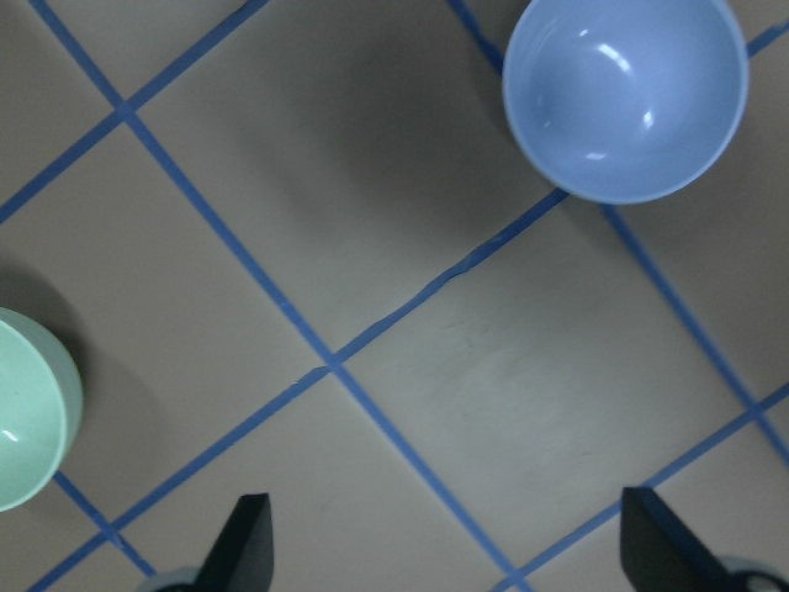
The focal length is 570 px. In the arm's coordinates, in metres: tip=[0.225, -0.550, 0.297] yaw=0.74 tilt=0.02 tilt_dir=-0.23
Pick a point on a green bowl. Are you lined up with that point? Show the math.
Green bowl: at (40, 376)
Spot straight below the gripper: (412, 323)
Error right in the image ≈ -0.291 m
Error up in the image ≈ -0.034 m
Image right, in the arm's axes = (cos(yaw), sin(yaw)) = (cos(0.74), sin(0.74)) = (0.738, 0.674)
Image up, in the arm's axes = (-sin(yaw), cos(yaw)) = (-0.674, 0.738)
Move = error right · image right + error up · image up = -0.291 · (0.738, 0.674) + (-0.034) · (-0.674, 0.738) = (-0.192, -0.221) m
Target = tip + move = (0.225, -0.550) + (-0.192, -0.221) = (0.033, -0.771) m
Distance to move = √((-0.192)² + (-0.221)²) = 0.293 m
Lined up (within 0.02 m)? 0.293 ≥ 0.02, so no
